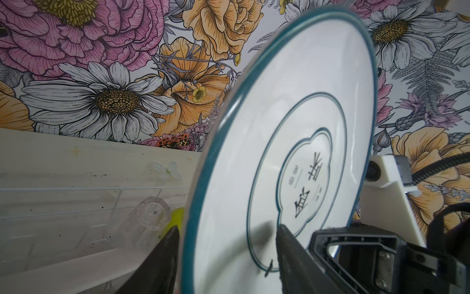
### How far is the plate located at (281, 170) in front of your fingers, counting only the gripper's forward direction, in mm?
Around 15 millimetres to go.

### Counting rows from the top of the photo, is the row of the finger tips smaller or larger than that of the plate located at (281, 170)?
The row number is larger for the finger tips.

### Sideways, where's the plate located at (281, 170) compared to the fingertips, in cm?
3.1 centimetres right to line up with the plate located at (281, 170).

